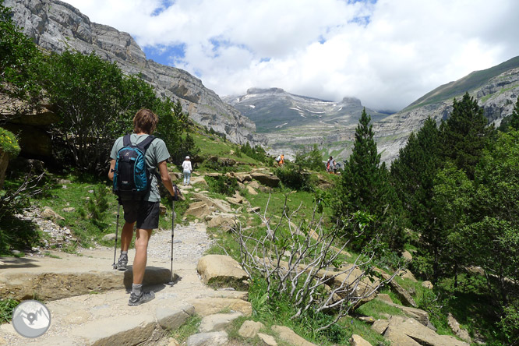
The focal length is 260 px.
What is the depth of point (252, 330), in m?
3.46
